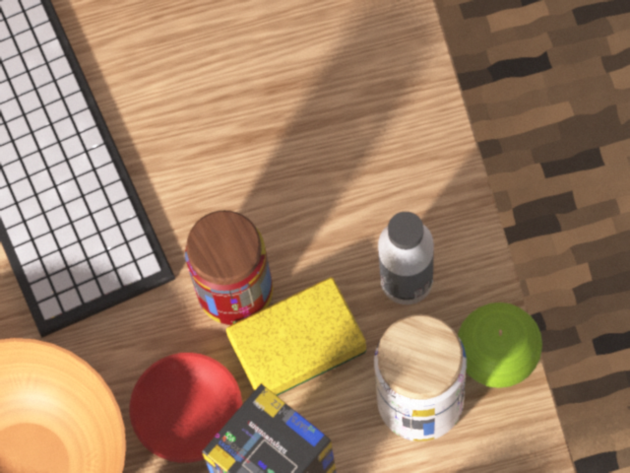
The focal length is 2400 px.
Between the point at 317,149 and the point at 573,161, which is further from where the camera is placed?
the point at 573,161

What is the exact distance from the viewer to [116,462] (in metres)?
2.051

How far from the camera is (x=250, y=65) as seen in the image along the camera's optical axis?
2207mm

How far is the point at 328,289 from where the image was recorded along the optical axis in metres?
2.103

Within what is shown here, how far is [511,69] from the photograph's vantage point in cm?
298.1

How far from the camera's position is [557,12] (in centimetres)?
300.2

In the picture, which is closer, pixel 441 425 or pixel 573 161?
pixel 441 425

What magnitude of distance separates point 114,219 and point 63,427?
0.634 ft

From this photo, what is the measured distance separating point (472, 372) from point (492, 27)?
1013 millimetres

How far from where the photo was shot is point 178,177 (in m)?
2.176

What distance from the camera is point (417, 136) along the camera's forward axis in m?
2.178

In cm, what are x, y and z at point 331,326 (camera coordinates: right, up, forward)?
(1.4, -7.9, 209.2)

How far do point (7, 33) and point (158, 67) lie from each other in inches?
5.62

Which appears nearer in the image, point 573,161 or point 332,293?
point 332,293

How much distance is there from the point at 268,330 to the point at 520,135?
932 mm

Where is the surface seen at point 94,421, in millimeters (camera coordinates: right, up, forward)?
(-191, -160, 2084)

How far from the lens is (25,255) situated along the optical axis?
2142 mm
